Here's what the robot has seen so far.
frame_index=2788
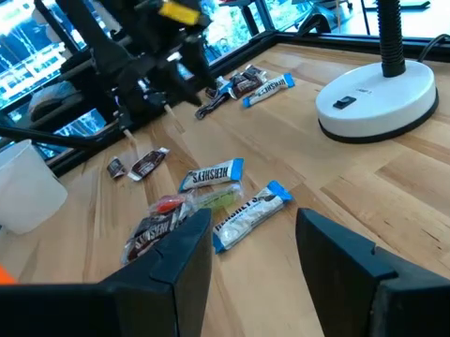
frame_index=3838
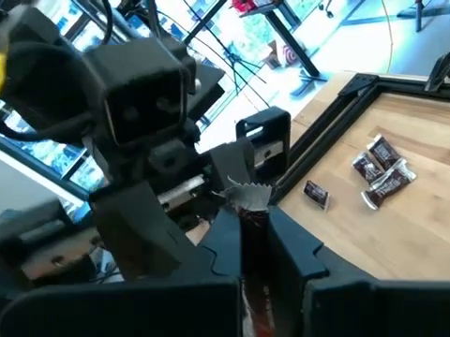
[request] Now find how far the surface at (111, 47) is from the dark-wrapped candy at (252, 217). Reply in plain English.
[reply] About 12.3 centimeters.
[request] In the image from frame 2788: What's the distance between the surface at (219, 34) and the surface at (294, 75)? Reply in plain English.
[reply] Around 311.2 centimeters, point to point.
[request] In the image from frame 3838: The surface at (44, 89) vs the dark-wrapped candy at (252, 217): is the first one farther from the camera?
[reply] Yes
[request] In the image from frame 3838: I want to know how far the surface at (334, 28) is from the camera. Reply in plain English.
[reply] I'd estimate 316.5 centimeters.
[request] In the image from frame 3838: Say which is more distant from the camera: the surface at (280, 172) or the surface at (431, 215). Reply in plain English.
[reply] The surface at (431, 215) lies farther out.
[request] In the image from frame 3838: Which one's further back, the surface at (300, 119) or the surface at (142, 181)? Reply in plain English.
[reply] The surface at (300, 119) is further.
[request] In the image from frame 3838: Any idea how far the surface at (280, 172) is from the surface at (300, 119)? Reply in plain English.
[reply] Estimated: 52.0 centimeters.
